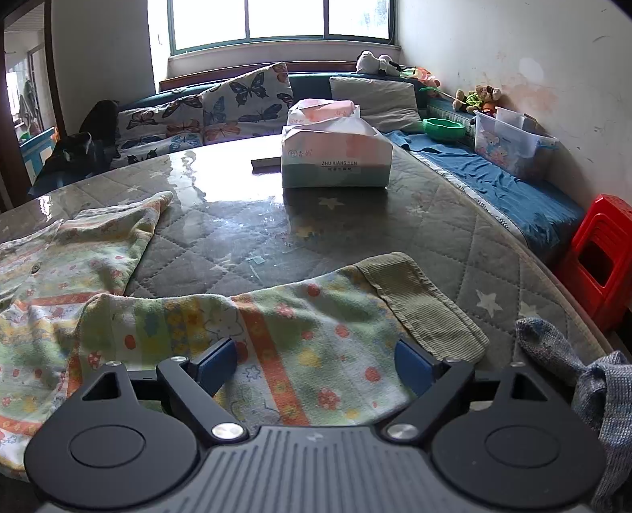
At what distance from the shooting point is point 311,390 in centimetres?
14.0

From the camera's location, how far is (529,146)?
108.8cm

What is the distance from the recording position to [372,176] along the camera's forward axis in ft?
1.043

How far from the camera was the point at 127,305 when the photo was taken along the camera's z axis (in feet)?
0.528

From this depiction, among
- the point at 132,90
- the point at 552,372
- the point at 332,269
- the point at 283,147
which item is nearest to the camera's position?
the point at 552,372

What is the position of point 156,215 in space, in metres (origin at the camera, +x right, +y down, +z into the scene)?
(-0.164, -0.044, 0.276)

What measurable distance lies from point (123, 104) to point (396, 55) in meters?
2.377

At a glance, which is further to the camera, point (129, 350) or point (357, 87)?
point (357, 87)

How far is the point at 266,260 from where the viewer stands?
0.232 m

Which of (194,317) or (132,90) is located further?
(132,90)

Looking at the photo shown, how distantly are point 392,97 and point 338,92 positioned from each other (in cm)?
36.3

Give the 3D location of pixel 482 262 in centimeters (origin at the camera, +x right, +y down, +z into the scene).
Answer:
(14.3, 0.4, 22.8)

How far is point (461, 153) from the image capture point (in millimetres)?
1402

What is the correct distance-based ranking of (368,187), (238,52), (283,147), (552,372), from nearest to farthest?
(552,372), (283,147), (368,187), (238,52)

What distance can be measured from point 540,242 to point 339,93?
148.7 cm

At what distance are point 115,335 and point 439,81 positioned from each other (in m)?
2.514

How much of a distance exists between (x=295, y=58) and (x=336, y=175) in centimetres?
246.2

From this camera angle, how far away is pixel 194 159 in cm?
44.4

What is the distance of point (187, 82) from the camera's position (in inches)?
71.80

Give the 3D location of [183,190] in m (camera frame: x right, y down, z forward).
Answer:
(-0.167, -0.085, 0.346)

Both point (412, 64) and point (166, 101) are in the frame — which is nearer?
point (166, 101)

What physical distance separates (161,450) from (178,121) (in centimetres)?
188.8

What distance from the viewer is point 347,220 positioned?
0.278 m
